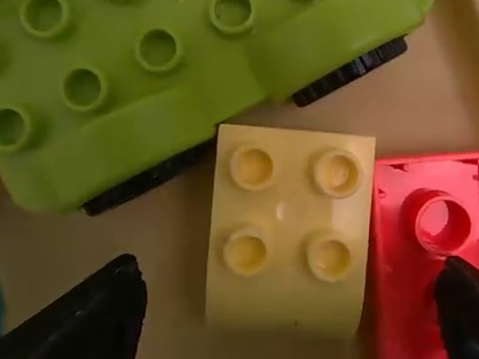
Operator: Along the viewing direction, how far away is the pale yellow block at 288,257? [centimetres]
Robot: 9 centimetres
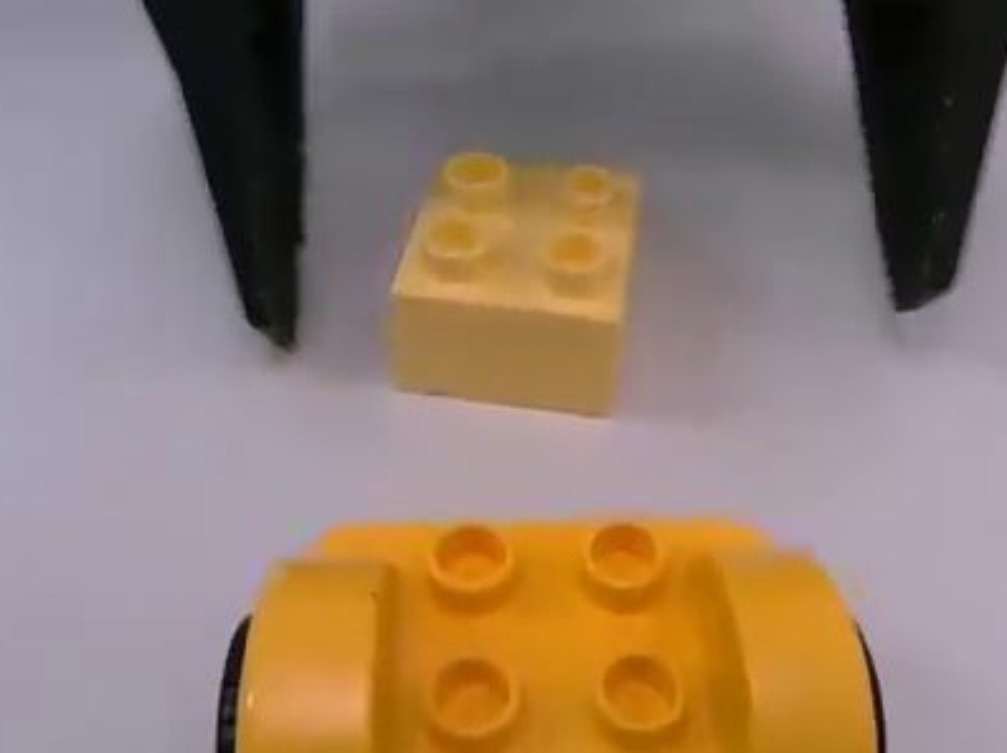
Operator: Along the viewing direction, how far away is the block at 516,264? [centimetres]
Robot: 14 centimetres
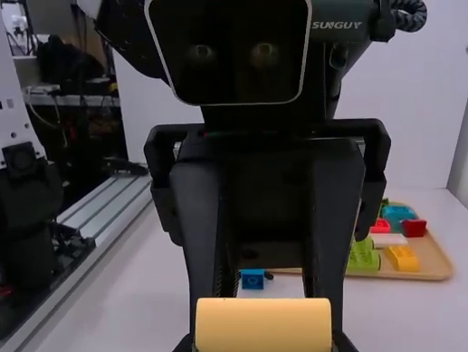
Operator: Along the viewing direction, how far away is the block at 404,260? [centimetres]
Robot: 54 centimetres
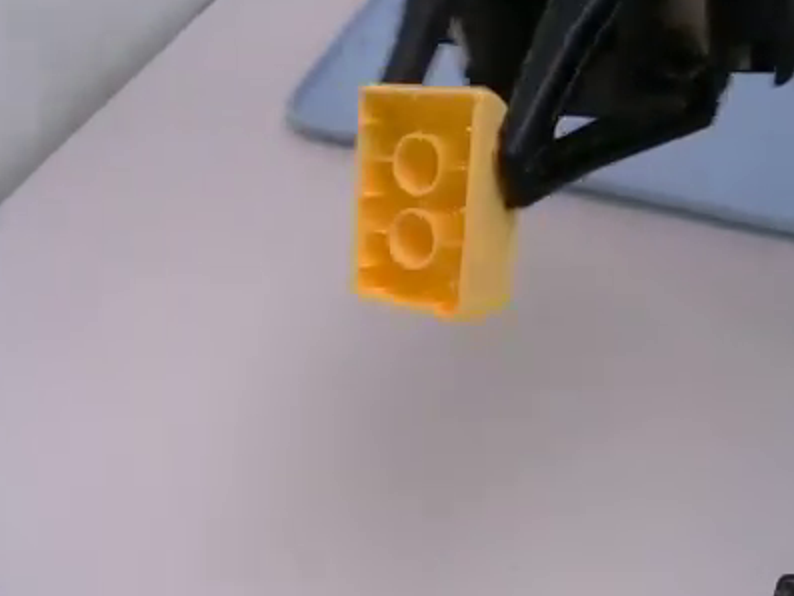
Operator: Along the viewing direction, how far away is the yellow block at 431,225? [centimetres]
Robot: 16 centimetres
